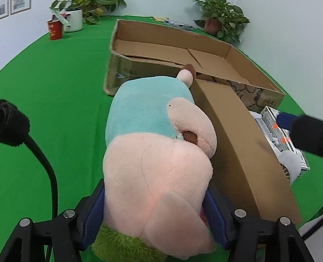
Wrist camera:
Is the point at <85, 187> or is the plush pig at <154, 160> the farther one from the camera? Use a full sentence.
Of the pair the point at <85, 187> and the plush pig at <154, 160>, the one farther out is the point at <85, 187>.

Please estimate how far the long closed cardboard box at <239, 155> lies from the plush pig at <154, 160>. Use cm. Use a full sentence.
The Euclidean distance from the long closed cardboard box at <239, 155> to the plush pig at <154, 160> measures 12.8 centimeters.

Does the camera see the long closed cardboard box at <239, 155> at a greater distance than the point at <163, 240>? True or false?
true

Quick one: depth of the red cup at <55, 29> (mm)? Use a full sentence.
The red cup at <55, 29> has a depth from the camera of 484 millimeters.

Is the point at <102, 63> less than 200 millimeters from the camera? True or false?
false

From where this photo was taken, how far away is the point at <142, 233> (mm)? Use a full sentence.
From the lens, the point at <142, 233> is about 83 millimeters away.

